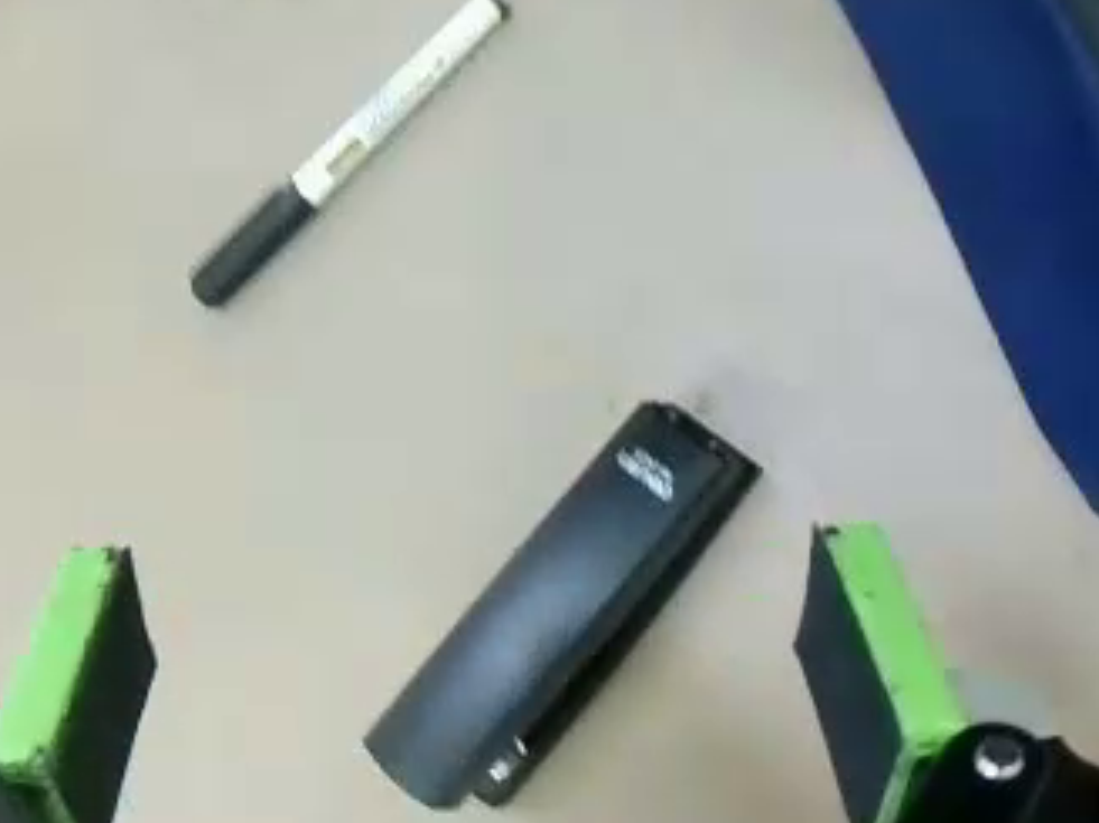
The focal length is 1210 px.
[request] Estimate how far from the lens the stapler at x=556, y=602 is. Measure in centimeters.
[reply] It's about 28.1 cm away.
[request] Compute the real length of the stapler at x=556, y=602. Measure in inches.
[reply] That's around 4.6 in.
